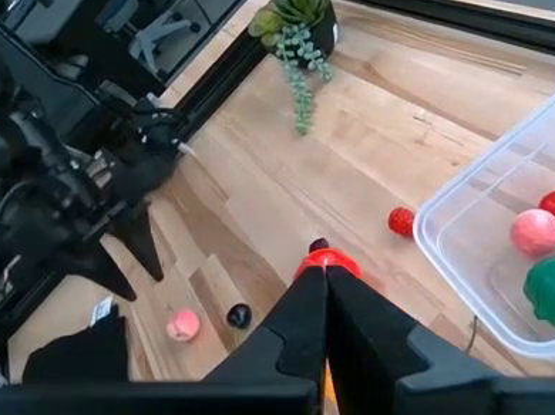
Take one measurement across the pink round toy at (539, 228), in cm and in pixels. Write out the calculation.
Physical span ≈ 3.2 cm
Endpoints: (519, 249), (553, 215)
Span in pixels = √((553 - 519)² + (249 - 215)²) = 48 px
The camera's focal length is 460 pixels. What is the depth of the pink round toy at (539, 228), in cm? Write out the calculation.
Distance from the camera = focal length × physical span / span in pixels = 460 × 3.2 / 48 = 30.7 cm
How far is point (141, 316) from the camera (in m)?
0.57
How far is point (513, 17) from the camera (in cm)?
45.0
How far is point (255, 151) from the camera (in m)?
0.60
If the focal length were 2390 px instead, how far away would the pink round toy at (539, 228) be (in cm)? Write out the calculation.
Distance from the camera = focal length × physical span / span in pixels = 2390 × 3.2 / 48 = 159.3 cm
